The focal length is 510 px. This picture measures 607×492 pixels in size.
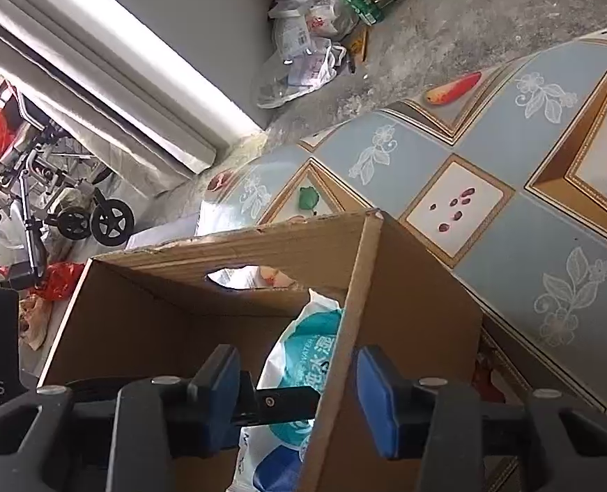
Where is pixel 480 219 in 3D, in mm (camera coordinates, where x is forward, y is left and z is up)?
(327, -116, 17)

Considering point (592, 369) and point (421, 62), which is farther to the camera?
point (421, 62)

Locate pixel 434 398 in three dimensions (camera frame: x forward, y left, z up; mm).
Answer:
(93, -25, -29)

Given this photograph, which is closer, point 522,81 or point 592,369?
point 592,369

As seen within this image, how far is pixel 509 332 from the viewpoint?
27.7cm

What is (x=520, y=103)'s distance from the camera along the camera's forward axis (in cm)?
34.7

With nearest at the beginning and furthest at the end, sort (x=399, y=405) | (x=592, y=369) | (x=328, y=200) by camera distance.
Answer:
(x=399, y=405)
(x=592, y=369)
(x=328, y=200)

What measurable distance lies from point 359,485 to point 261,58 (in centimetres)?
158.2

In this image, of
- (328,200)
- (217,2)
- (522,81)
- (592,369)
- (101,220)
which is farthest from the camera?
(101,220)

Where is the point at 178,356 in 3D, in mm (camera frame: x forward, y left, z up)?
(445, 110, -98)

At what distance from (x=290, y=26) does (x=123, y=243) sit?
0.939 m

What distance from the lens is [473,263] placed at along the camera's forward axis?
315 mm

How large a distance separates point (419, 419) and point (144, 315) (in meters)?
0.372

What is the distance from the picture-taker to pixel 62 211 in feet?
6.522

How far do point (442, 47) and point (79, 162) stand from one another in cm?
126.4

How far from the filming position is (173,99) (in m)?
1.511

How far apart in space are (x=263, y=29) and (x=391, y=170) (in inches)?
54.96

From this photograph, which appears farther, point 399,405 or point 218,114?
point 218,114

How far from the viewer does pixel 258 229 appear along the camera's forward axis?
0.279 metres

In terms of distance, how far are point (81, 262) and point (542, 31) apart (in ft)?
5.911

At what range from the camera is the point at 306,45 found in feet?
4.962

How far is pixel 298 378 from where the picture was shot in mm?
281

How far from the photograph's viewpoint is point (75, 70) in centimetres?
133.2
